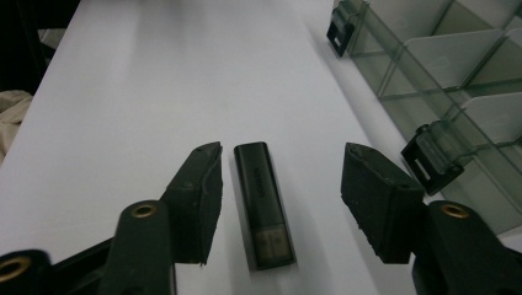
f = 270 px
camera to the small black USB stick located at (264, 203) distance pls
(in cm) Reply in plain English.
The estimated depth of the small black USB stick located at (264, 203) from the camera is 12.4 cm.
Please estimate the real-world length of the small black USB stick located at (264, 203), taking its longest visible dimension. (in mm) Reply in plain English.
The physical length of the small black USB stick located at (264, 203) comes to roughly 62 mm.
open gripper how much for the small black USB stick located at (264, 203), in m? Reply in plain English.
The span of the small black USB stick located at (264, 203) from edge to edge is 0.015 m.
